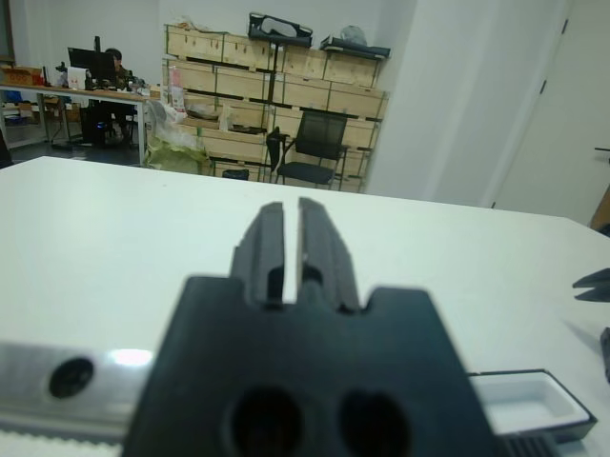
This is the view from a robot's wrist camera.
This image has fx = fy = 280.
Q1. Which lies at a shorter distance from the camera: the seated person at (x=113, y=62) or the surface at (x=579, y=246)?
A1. the surface at (x=579, y=246)

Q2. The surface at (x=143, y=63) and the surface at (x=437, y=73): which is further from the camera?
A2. the surface at (x=143, y=63)

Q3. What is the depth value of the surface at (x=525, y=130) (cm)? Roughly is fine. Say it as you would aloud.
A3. two hundred forty-one centimetres

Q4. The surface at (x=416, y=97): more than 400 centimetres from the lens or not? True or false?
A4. false

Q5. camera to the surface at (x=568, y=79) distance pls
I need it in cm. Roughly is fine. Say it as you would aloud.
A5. two hundred two centimetres

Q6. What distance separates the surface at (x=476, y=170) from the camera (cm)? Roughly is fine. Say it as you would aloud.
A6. two hundred fifty-eight centimetres

